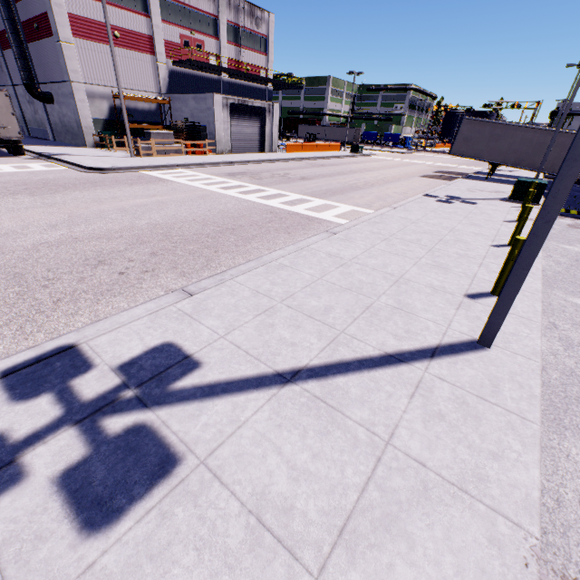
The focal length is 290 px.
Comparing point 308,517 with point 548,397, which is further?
point 548,397

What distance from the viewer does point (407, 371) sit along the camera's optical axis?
382 centimetres

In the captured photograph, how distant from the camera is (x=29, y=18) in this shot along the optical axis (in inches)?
965

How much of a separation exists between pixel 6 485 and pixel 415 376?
166 inches

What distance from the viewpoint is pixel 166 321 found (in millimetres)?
4445

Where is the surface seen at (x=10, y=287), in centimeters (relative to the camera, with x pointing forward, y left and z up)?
(550, 531, 4)

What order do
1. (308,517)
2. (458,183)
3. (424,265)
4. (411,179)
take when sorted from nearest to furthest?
(308,517) → (424,265) → (458,183) → (411,179)

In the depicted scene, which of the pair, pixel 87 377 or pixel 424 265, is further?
pixel 424 265

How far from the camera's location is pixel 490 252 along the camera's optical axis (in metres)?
8.10

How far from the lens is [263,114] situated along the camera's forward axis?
30859 millimetres

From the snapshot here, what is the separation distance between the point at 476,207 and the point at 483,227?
3975mm

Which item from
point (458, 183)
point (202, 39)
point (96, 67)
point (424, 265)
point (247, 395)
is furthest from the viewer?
point (202, 39)

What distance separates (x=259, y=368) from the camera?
3.70 metres

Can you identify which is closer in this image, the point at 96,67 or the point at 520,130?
the point at 520,130

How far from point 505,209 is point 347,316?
13.0 m

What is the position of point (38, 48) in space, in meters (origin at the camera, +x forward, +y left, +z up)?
(25.42, 22.05, 21.17)

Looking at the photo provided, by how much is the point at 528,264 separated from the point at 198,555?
4.60 metres

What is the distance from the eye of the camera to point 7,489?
7.73 ft

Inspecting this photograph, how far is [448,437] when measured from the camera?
301cm

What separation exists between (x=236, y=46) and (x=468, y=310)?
137 ft

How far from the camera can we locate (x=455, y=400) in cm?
345

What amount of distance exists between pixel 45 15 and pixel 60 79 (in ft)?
13.4

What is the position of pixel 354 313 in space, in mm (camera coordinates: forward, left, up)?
(4969, -1110, -396)
